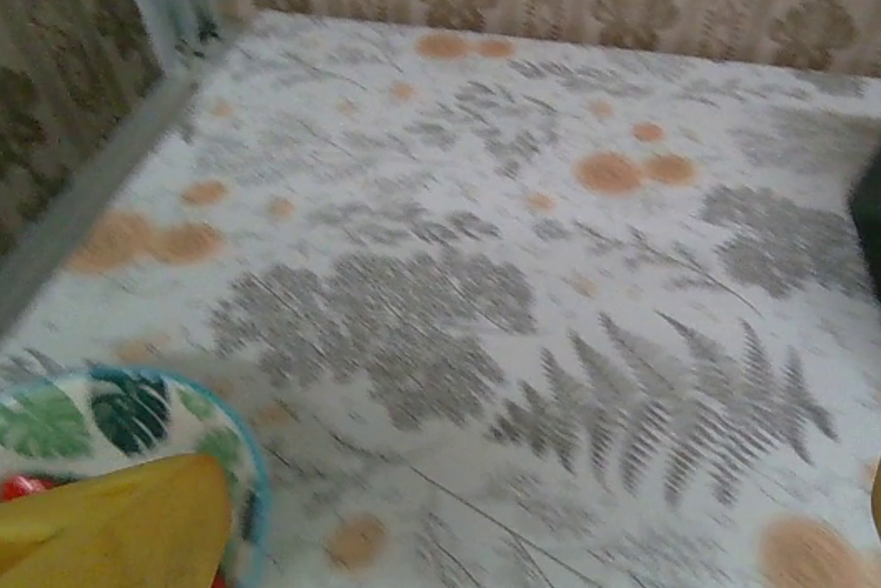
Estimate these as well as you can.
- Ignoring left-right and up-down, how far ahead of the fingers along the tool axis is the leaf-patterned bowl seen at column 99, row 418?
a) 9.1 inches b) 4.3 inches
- b
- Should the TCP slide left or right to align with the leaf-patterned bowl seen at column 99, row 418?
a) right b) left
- b
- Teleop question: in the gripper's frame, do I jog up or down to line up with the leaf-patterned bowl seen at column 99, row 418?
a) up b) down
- b
